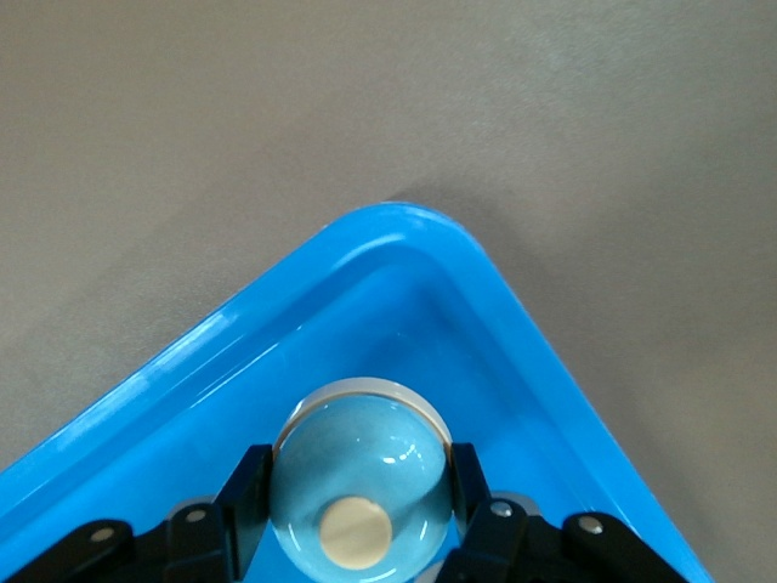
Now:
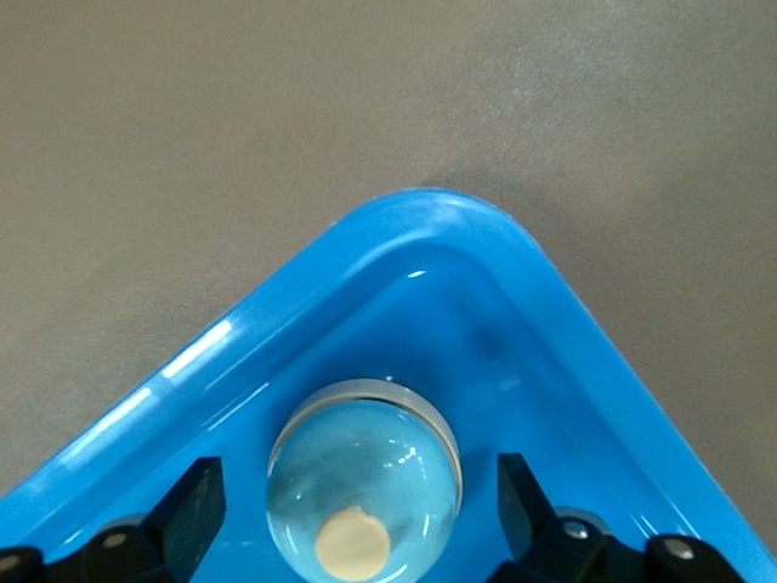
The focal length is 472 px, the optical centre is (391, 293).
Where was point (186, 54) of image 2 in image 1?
[205, 77]
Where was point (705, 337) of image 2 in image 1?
[619, 326]
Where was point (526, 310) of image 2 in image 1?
[472, 300]
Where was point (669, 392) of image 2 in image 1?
[589, 370]
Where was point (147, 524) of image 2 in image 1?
on the gripper
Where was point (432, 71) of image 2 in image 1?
[409, 102]
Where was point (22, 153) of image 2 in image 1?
[62, 153]
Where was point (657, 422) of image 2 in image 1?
[569, 389]
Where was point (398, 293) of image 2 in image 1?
[375, 282]
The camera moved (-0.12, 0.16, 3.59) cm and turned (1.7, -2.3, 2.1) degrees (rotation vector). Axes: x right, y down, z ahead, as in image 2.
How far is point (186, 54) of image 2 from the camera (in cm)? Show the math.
In image 1: (205, 77)
Lens distortion: small
With the camera's turn undone = (205, 77) rotated by (-1.7, 2.3, -2.1) degrees = (221, 103)
Disparity in y = 103 - 54 = 49 px
Pixels from centre = 103 - 293 = -190 px
Depth = (focal length * move down - pixels from centre * move ahead) / disparity = (472 * 0.16 - (-190) * 3.59) / 49 = (75.52 - (-682.1)) / 49 = 757.62 / 49 = 15.5 cm
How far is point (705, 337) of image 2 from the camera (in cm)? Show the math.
In image 1: (619, 326)
Lens distortion: small
With the camera's turn undone = (619, 326) rotated by (-1.7, 2.3, -2.1) degrees = (645, 332)
Disparity in x = 645 - 705 = -60 px
Pixels from centre = 645 - 391 = 254 px
Depth = (focal length * move right - pixels from centre * move ahead) / disparity = (472 * (-0.12) - 254 * 3.59) / (-60) = (-56.64 - 911.86) / (-60) = -968.5 / (-60) = 16.1 cm
